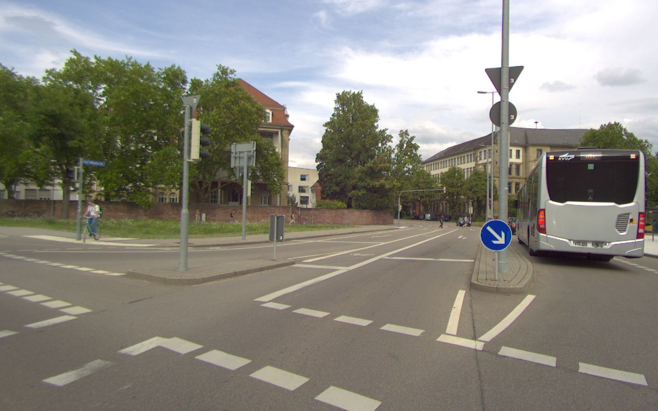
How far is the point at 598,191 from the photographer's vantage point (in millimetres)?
9762

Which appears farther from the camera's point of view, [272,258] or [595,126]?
[595,126]

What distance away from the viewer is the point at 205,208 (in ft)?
157

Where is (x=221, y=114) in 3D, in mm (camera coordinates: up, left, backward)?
(10335, 12563, -44530)

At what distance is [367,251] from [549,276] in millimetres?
6159

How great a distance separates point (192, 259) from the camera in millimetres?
10717

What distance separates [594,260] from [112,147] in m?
59.3

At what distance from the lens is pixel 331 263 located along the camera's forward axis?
1014 cm

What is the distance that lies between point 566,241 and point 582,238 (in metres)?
0.44

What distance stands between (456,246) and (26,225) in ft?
71.8

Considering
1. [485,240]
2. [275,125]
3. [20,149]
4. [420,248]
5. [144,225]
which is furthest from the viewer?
[275,125]

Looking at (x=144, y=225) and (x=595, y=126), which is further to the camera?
(x=595, y=126)

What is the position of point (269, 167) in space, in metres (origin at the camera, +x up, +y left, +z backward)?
(4.97, 7.98, -51.00)

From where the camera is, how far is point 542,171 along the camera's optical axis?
10.3m

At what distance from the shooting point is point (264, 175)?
167 feet

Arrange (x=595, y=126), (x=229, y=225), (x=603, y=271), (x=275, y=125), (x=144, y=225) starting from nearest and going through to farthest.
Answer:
(x=603, y=271) → (x=144, y=225) → (x=229, y=225) → (x=275, y=125) → (x=595, y=126)

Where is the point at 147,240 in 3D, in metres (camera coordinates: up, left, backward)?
(-1.48, 7.97, -16.88)

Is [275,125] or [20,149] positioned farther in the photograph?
[275,125]

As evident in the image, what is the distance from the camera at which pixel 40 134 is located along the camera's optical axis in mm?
26444

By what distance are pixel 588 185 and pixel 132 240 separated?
56.5 ft

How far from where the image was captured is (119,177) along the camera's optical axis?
43.8 metres

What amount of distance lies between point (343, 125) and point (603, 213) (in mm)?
54984

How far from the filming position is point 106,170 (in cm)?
4323
